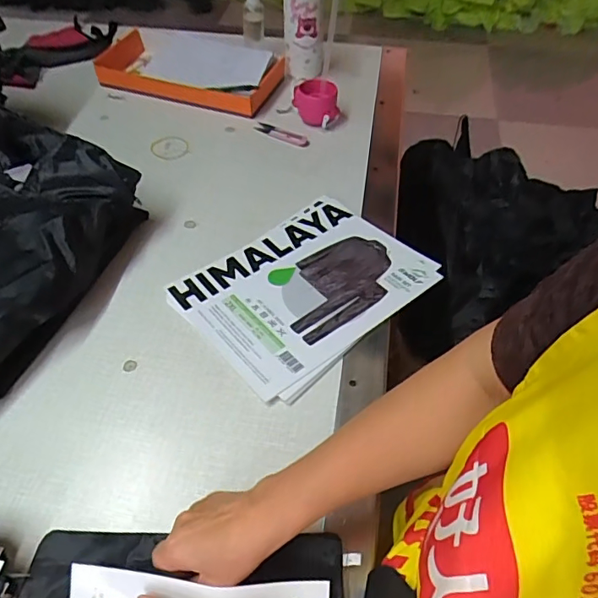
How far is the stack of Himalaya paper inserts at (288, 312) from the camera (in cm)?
63.2
